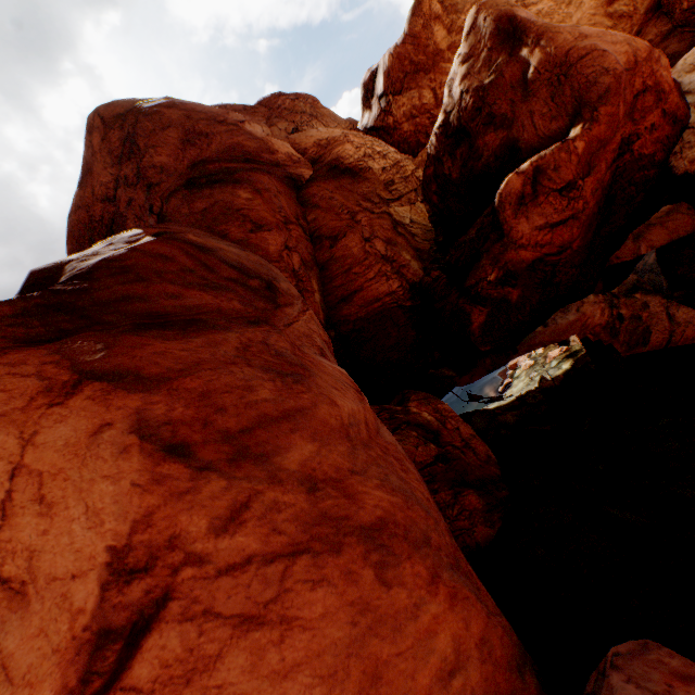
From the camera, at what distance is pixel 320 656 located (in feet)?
17.0

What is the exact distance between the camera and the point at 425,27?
24.6 meters

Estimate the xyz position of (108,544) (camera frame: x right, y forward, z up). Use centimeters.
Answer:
(-373, 542, -307)

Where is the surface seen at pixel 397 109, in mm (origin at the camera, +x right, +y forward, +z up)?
(4223, 29062, 19935)

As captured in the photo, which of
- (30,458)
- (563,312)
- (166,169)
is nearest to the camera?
(30,458)

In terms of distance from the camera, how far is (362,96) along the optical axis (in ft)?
106

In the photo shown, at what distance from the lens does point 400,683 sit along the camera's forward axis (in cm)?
533

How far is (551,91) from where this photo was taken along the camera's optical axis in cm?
1255

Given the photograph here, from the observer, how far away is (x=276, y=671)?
4996 millimetres

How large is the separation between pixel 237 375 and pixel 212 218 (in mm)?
12492

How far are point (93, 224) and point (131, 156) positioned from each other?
719 cm

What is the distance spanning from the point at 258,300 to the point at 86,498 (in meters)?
6.95

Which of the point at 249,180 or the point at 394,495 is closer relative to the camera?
the point at 394,495

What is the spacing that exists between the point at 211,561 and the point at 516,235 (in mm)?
14134

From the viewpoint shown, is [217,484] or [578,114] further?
[578,114]

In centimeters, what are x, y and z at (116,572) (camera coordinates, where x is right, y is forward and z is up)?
(-352, 530, -343)

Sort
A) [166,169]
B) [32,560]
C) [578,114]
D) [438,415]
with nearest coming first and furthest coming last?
[32,560], [578,114], [438,415], [166,169]

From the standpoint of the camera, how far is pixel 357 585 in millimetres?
5836

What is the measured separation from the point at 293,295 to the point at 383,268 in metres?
8.11

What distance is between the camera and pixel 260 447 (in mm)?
7055

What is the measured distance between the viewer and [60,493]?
5.64m

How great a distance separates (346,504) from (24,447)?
5.68 m

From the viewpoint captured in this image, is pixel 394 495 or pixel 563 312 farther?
pixel 563 312
